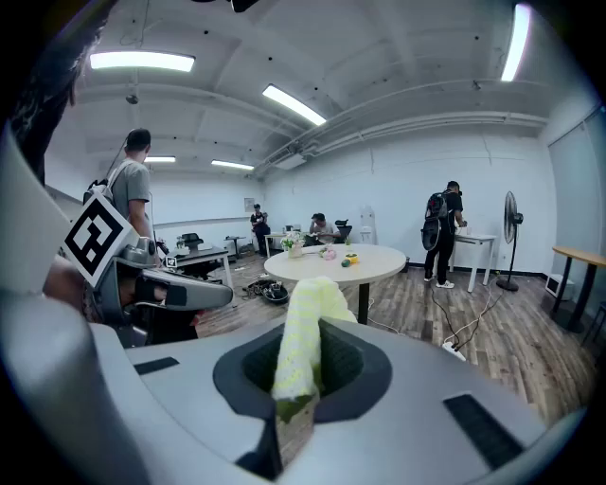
- 3D dist point (250, 146) to point (335, 187): 2.86 m
- depth to point (322, 168): 3.85 m
- point (276, 260)/point (335, 187) farther from lens: point (335, 187)
- farther target (point (426, 290), point (204, 236)): point (204, 236)
- Distance (point (204, 236), point (276, 260)): 4.56 m
- point (250, 146) z distance from camera: 3.65 m
- real distance point (400, 141) to point (426, 290): 3.08 m
- point (400, 141) camera depth: 2.41 m
